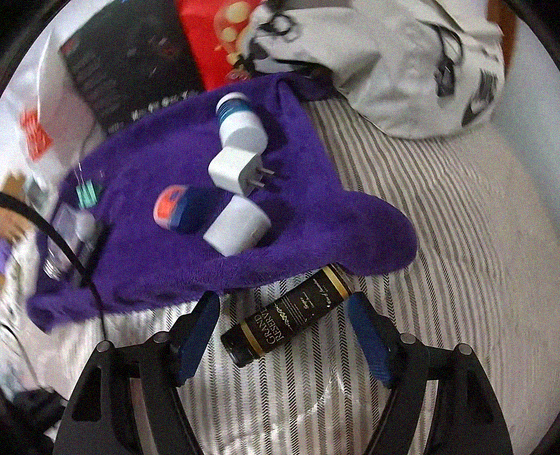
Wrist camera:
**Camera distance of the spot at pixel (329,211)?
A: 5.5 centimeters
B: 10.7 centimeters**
B

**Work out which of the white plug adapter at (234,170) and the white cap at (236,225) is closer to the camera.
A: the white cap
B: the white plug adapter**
A

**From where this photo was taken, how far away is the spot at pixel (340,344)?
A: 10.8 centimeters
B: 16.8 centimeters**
A

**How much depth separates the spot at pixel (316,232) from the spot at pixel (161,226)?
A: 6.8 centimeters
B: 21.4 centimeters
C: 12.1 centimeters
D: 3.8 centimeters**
D

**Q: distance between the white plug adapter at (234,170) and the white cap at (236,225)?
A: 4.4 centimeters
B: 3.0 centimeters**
A

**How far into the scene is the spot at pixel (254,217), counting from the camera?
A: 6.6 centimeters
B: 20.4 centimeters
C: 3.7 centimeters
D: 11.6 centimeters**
D

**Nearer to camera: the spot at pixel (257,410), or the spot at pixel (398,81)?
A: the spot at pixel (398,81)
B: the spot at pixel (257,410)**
B

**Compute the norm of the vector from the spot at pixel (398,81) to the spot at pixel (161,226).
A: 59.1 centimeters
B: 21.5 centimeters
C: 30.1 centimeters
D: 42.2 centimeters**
B

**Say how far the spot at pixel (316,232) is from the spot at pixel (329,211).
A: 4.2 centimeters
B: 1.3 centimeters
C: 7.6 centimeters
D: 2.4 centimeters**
B

